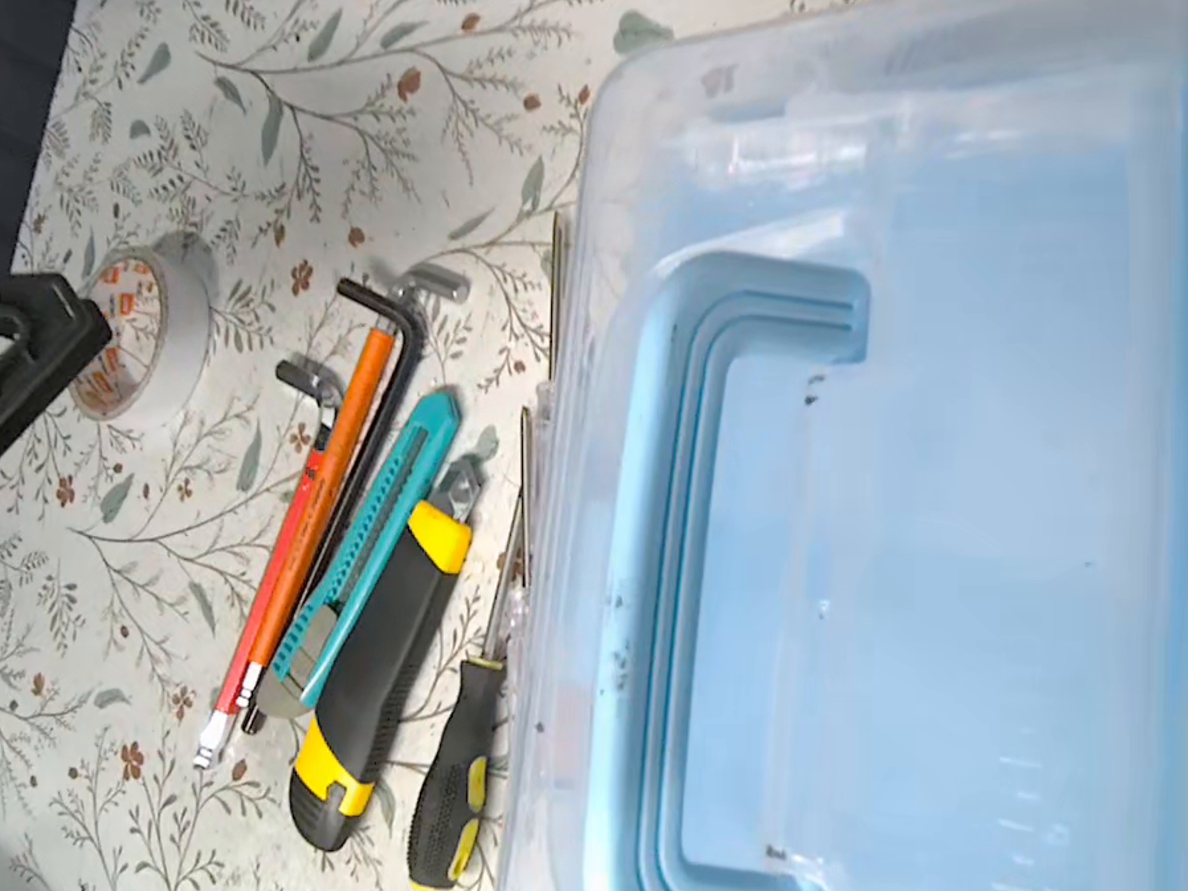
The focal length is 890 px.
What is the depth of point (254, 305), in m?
0.470
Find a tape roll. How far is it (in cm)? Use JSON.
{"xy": [151, 295], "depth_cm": 49.2}
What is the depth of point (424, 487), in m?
0.387
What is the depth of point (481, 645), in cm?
36.9
